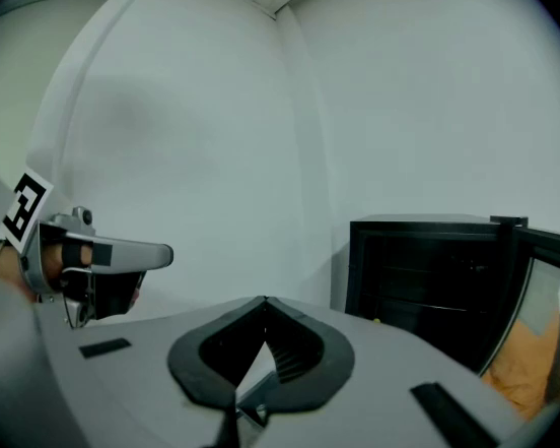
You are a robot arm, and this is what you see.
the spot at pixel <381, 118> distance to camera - 51.6 centimeters
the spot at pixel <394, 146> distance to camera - 51.3 centimeters
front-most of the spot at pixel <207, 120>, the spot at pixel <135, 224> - The spot at pixel <135, 224>
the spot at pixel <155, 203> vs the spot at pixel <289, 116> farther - The spot at pixel <289, 116>
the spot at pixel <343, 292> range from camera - 73.0 centimeters
